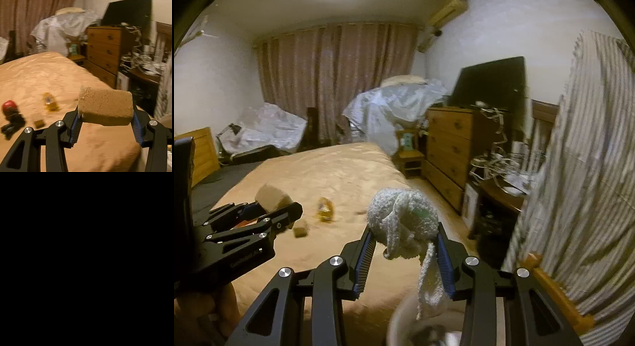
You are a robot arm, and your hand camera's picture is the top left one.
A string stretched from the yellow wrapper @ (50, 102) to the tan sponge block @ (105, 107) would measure 14 inches.
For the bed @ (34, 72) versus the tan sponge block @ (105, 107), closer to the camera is the tan sponge block.
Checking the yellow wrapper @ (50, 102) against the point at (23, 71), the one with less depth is the yellow wrapper @ (50, 102).
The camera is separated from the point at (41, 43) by 80 inches.
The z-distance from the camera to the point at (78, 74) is 28 inches.
